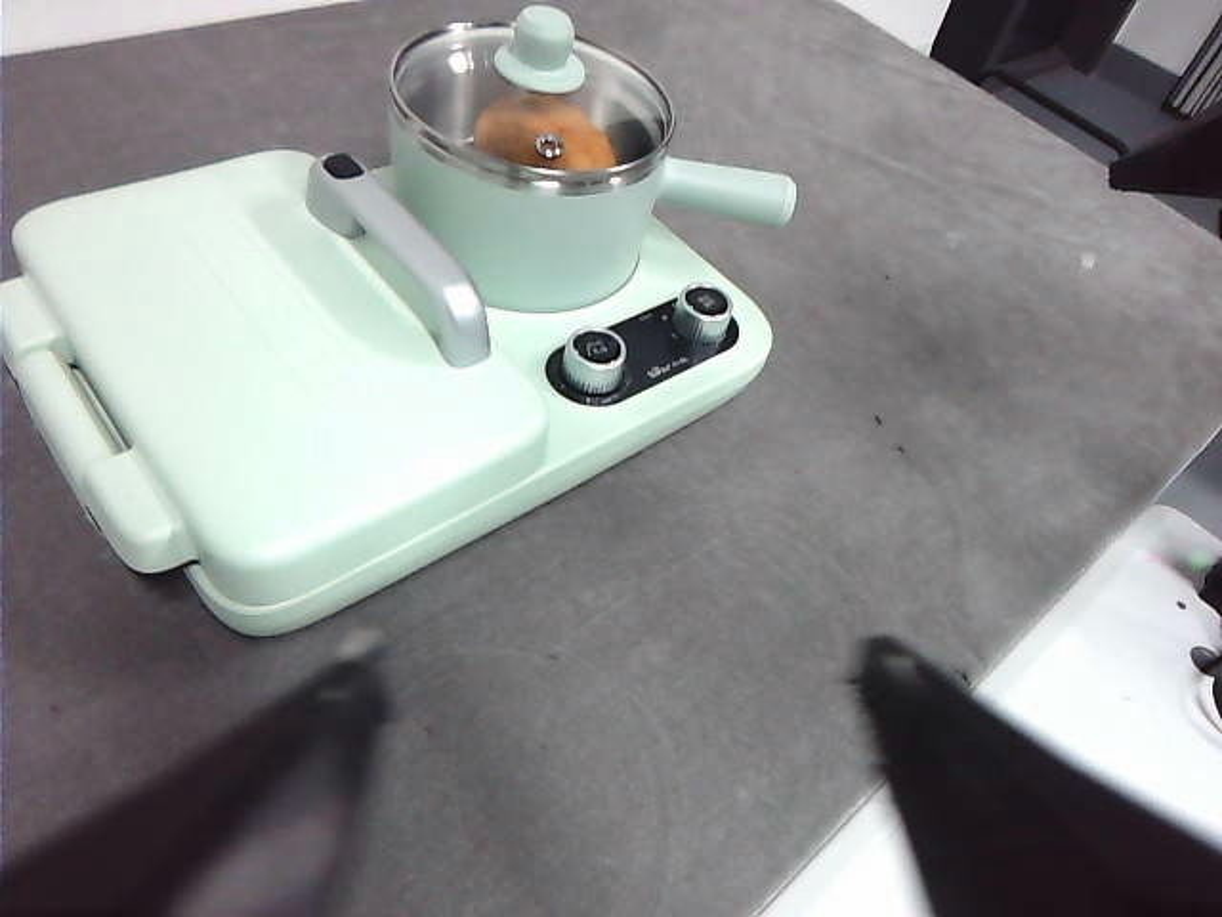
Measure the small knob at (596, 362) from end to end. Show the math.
True size ≈ 3.3 cm
Edge pixels: (562, 362), (625, 362)
Size in pixels = 625 - 562 = 63 px
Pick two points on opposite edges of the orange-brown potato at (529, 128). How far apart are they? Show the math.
True size ≈ 7.2 cm
Edge pixels: (478, 120), (610, 142)
Size in pixels = √((610 - 478)² + (142 - 120)²) = 134 px
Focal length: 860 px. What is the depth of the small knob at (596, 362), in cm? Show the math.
Distance from the camera = focal length × true size / size in pixels = 860 × 3.3 / 63 = 45.0 cm
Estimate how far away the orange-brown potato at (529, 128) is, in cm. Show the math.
Distance from the camera = focal length × true size / size in pixels = 860 × 7.2 / 134 = 46.2 cm
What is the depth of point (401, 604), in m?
0.43
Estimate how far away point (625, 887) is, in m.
0.37
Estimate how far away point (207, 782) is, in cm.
8.5
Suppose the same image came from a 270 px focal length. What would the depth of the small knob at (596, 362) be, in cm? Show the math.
Distance from the camera = focal length × true size / size in pixels = 270 × 3.3 / 63 = 14.1 cm
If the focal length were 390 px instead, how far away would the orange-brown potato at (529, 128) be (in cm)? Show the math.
Distance from the camera = focal length × true size / size in pixels = 390 × 7.2 / 134 = 21.0 cm
